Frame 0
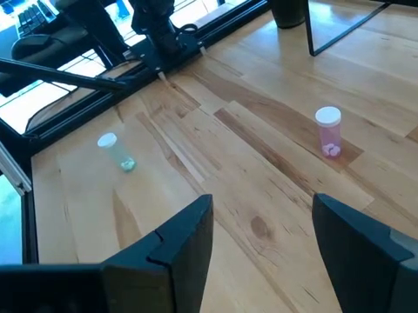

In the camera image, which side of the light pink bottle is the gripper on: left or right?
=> left
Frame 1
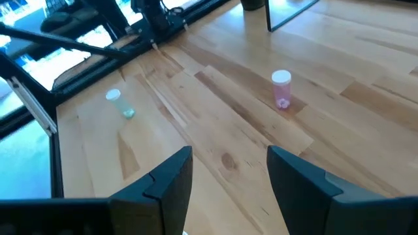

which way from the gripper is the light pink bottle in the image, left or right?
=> right
